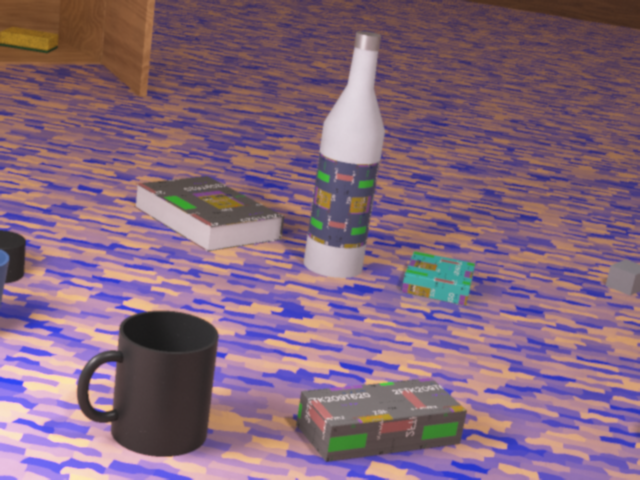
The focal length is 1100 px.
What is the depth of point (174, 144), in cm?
184.6
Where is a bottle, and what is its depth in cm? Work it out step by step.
Location: (347, 171)
Endpoints: (330, 276), (369, 32)
Size in the image = sqrt((369 - 330)^2 + (276 - 32)^2) = 247 px
Physical size: about 30.5 cm
Depth = focal length * physical size / size in the image = 1100 * 30.5 / 247 = 135.8 cm
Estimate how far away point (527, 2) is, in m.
4.27
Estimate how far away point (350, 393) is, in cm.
101.7
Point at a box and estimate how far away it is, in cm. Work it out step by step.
Location: (380, 418)
Endpoints: (299, 427), (466, 410)
Size in the image = sqrt((466 - 299)^2 + (427 - 410)^2) = 168 px
Physical size: about 15.5 cm
Depth = focal length * physical size / size in the image = 1100 * 15.5 / 168 = 101.5 cm
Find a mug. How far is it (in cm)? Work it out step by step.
Location: (157, 383)
Endpoints: (137, 452), (153, 311)
Size in the image = sqrt((153 - 137)^2 + (452 - 311)^2) = 142 px
Physical size: about 12.5 cm
Depth = focal length * physical size / size in the image = 1100 * 12.5 / 142 = 96.8 cm
